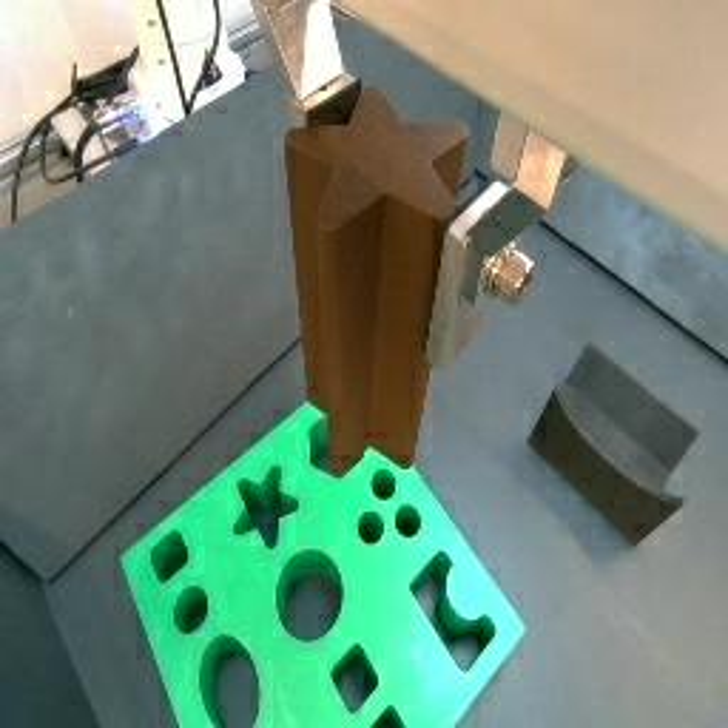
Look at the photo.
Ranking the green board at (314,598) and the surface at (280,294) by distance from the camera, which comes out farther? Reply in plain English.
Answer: Of the green board at (314,598) and the surface at (280,294), the one farther from the camera is the surface at (280,294).
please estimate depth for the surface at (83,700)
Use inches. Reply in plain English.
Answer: The photo places the surface at (83,700) at a depth of 13.6 in.
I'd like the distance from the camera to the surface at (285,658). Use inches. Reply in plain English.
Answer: The distance between the lens and the surface at (285,658) is 12.7 in.
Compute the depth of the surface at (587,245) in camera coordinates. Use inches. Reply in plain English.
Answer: Relative to the camera, the surface at (587,245) sits at a depth of 23.1 in.
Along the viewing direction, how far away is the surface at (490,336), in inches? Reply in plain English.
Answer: The estimated depth of the surface at (490,336) from the camera is 20.7 in.
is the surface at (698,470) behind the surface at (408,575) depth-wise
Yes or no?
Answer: Yes.
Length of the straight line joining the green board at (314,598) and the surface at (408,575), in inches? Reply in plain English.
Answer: The direct distance between the green board at (314,598) and the surface at (408,575) works out to 3.4 in.
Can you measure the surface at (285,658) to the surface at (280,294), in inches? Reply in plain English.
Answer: The direct distance between the surface at (285,658) and the surface at (280,294) works out to 11.1 in.
